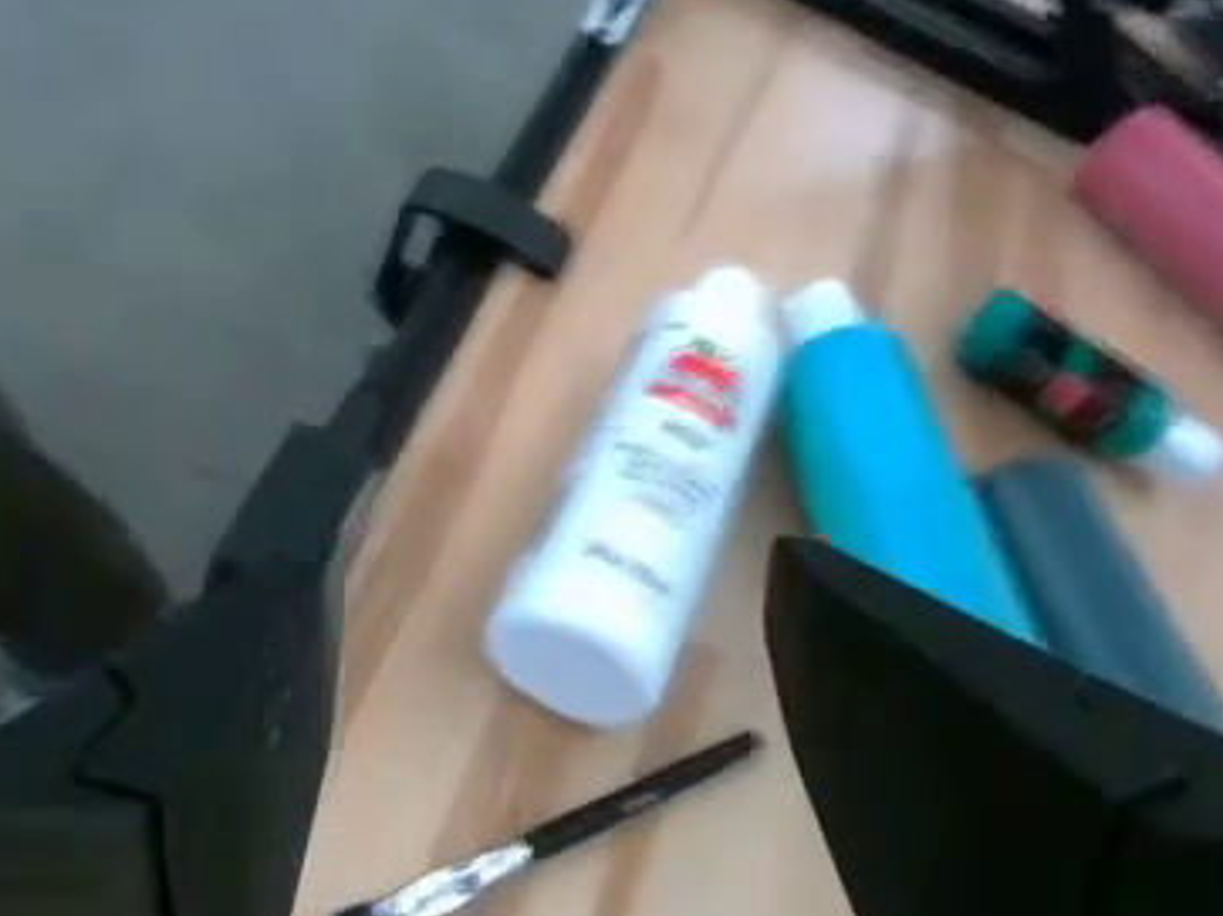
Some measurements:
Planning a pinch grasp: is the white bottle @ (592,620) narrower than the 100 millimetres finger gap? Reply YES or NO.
YES
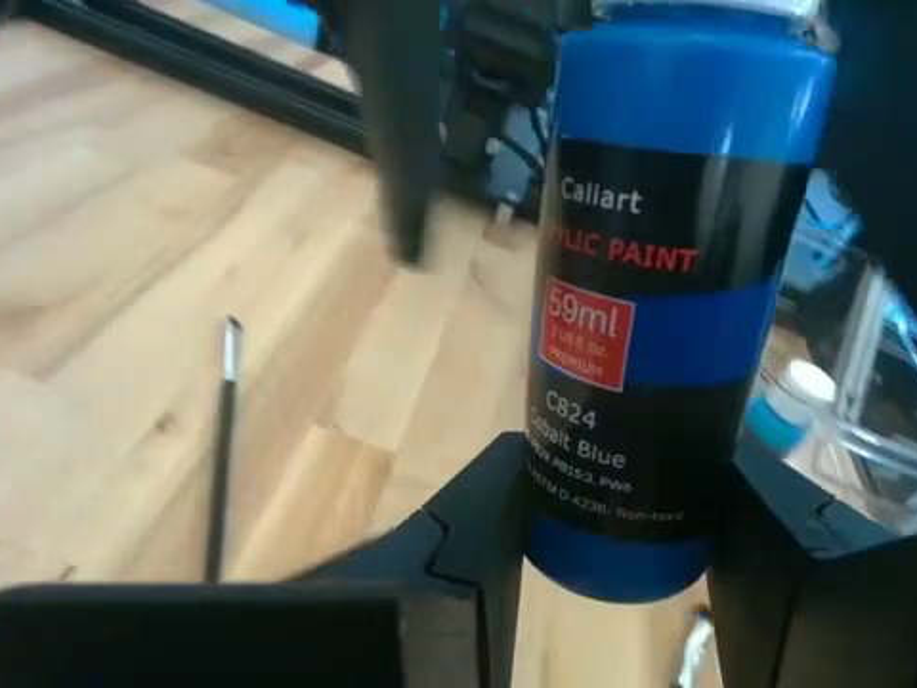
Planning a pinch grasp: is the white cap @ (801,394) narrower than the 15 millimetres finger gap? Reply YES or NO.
NO
